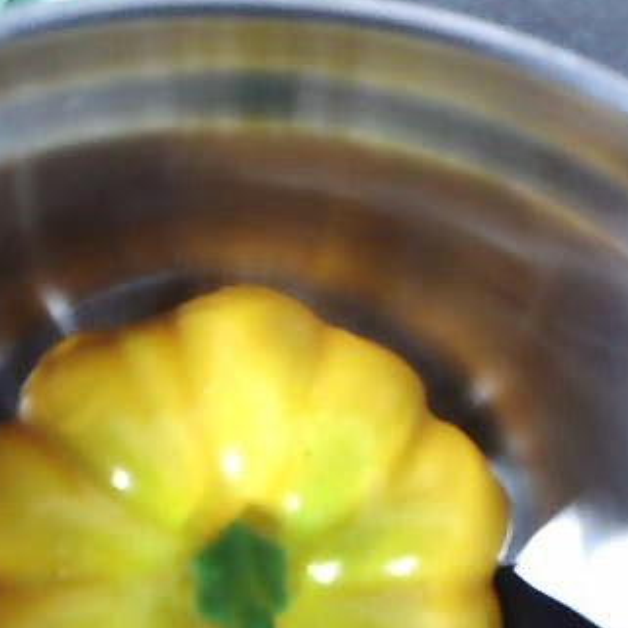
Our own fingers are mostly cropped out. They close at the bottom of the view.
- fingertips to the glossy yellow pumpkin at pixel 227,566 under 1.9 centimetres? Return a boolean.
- false
